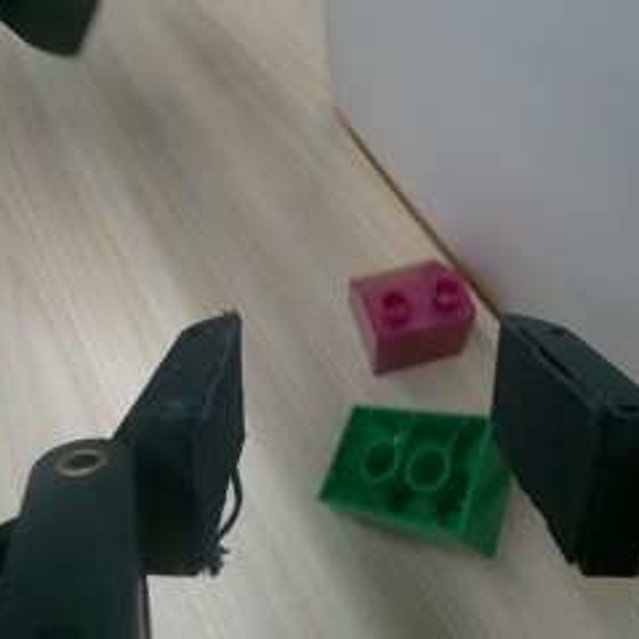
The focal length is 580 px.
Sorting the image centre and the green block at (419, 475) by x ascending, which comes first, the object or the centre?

the centre

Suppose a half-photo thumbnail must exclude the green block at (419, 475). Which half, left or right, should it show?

left

